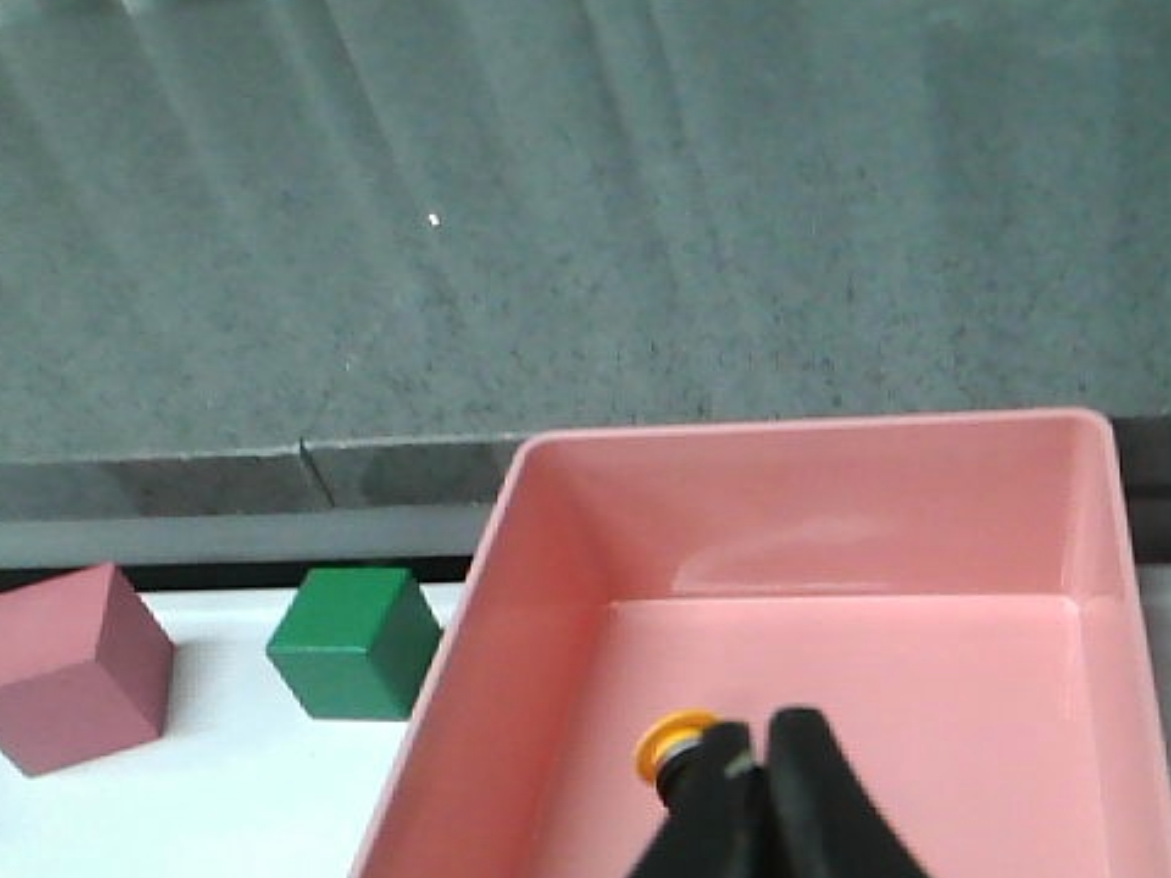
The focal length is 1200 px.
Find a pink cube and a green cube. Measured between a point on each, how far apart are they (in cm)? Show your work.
Pink cube: pixel (76, 654), depth ≈ 51.1 cm
Green cube: pixel (354, 642), depth ≈ 50.8 cm
Offset in the image plane ≈ 11.8 cm
Depth offset = 51.1 − 50.8 = 0.3 cm
Total distance = √(offset in the image plane² + depth offset²) = √(11.8² + 0.3²) = 11.8 cm
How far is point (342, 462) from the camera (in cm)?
53.8
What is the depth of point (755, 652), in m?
0.531
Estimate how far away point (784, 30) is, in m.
0.837
